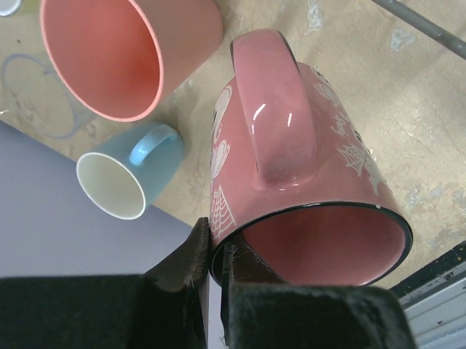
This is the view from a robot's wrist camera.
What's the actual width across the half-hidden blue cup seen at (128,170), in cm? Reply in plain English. Edge to edge, the half-hidden blue cup seen at (128,170) spans 7.7 cm.
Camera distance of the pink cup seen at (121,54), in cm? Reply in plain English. The z-distance from the camera to the pink cup seen at (121,54) is 22.9 cm.
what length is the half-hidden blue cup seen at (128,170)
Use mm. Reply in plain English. The estimate for the length of the half-hidden blue cup seen at (128,170) is 120 mm.
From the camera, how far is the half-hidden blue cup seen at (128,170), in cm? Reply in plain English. Seen from the camera, the half-hidden blue cup seen at (128,170) lies at a depth of 26.0 cm.
